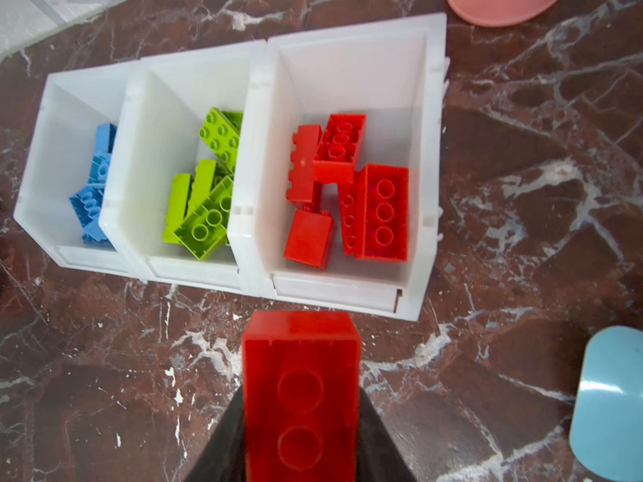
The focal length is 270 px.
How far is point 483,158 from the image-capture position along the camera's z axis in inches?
9.26

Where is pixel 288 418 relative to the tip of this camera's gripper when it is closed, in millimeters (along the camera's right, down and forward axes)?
(1, -8, -24)

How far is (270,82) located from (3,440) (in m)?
0.485

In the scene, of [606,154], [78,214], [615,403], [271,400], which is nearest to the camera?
[271,400]

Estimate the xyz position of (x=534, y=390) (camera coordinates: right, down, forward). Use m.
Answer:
(0.147, 0.097, 0.204)

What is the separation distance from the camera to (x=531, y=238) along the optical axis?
0.720ft

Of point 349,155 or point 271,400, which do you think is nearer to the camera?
point 271,400

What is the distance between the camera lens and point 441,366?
0.709ft

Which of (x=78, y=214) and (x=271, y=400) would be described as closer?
(x=271, y=400)

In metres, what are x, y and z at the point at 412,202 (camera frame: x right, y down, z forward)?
(0.058, -0.023, 0.183)

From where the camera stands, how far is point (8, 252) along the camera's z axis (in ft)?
1.092

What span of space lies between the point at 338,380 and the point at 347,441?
16 mm

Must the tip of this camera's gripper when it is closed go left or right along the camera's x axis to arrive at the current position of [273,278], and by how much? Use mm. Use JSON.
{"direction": "left", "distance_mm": 27}

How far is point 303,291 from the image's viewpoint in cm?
20.6

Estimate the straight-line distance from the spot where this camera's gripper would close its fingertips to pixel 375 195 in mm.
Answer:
143

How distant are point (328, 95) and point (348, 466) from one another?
241 millimetres

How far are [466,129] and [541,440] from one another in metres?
0.219

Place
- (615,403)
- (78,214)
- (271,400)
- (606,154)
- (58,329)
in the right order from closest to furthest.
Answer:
1. (271,400)
2. (615,403)
3. (606,154)
4. (78,214)
5. (58,329)

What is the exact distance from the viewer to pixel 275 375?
0.068m

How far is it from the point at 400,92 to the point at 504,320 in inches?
7.21

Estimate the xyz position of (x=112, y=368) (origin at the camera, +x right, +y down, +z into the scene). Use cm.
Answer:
(-22.7, 12.9, 27.3)

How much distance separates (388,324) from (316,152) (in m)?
0.142

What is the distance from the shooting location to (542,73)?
23.7cm

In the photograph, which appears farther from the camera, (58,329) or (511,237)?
(58,329)

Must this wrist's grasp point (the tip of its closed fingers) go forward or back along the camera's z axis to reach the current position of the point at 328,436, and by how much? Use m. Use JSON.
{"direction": "back", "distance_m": 0.022}

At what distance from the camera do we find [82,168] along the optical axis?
27.8 centimetres

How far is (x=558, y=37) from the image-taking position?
239mm
